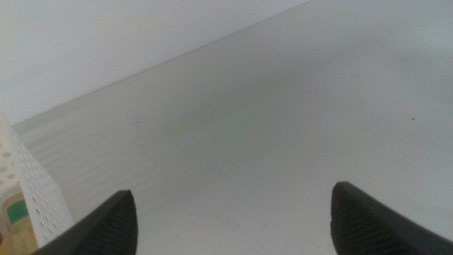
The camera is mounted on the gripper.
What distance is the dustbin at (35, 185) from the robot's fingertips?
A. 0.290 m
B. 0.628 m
A.
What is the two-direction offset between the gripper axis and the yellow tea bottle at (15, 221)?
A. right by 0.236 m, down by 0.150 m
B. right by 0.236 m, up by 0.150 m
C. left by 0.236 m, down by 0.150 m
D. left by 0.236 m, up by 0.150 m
C.
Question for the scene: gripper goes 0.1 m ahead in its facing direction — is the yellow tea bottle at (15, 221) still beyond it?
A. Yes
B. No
A.
